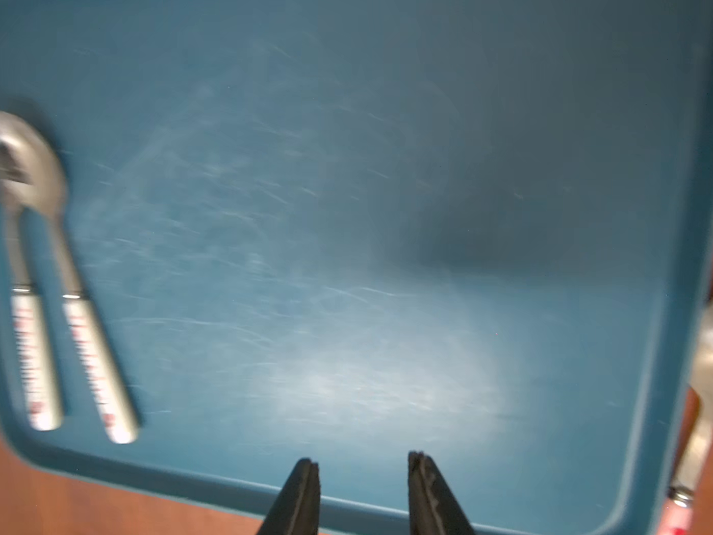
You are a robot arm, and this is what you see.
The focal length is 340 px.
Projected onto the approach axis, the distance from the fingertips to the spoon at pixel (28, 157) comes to 129 mm.
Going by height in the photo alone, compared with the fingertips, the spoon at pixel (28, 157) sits higher.
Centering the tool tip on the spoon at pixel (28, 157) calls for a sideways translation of 185 mm to the left.
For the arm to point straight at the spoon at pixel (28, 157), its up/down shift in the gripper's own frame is 62 mm up.
